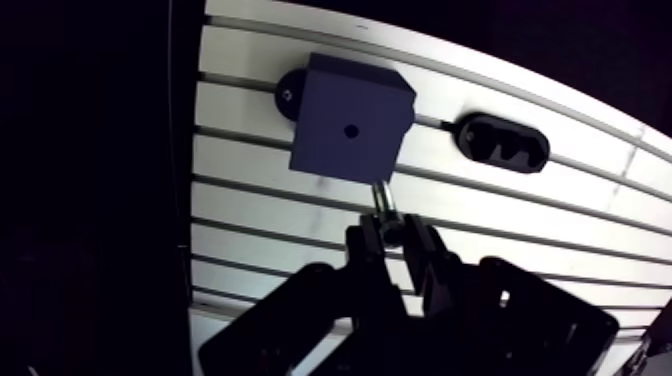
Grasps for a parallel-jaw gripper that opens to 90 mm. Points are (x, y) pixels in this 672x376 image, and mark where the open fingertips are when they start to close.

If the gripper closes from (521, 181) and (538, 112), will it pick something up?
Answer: Yes

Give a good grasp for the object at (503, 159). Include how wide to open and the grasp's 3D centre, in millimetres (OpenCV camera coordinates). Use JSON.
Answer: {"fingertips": [[501, 166], [512, 114]], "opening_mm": 53, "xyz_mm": [172, -47, 325]}

